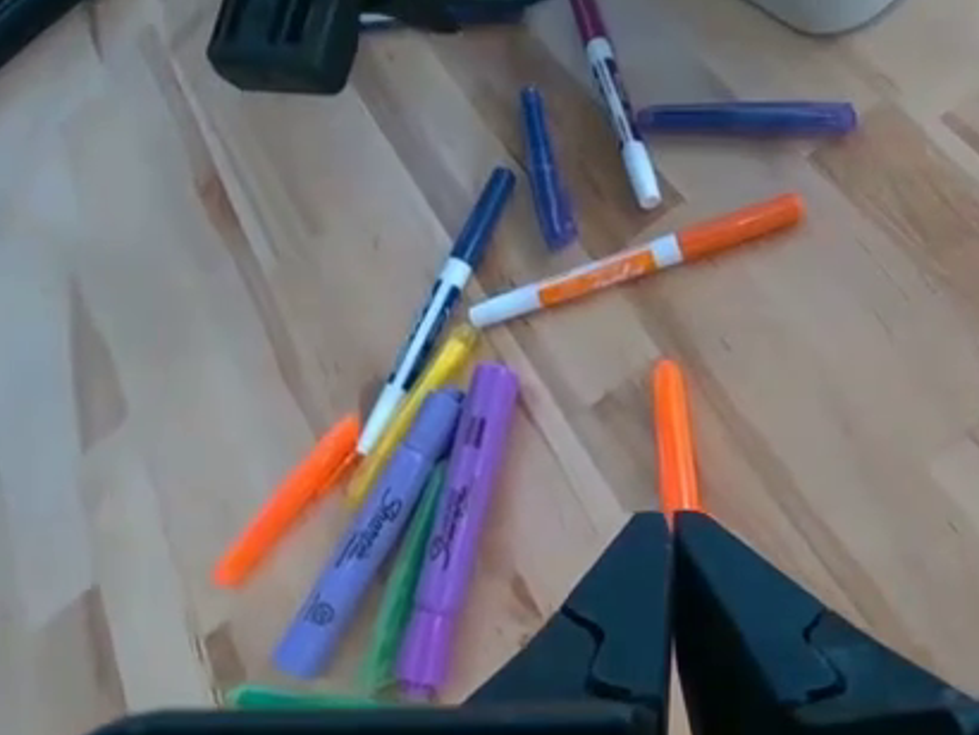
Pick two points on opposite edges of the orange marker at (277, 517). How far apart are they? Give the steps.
True span ≈ 8.7 cm
Edges: (218, 583), (359, 428)
Span in pixels = √((359 − 218)² + (583 − 428)²) = 210 px
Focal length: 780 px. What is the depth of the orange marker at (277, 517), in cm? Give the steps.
Depth = focal length × true span ÷ span in pixels = 780 × 8.7 ÷ 210 = 32.3 cm
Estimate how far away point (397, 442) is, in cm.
30.7
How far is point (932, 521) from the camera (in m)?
0.237
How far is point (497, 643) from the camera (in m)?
0.272
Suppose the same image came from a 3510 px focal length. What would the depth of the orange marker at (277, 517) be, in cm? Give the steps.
Depth = focal length × true span ÷ span in pixels = 3510 × 8.7 ÷ 210 = 145.4 cm
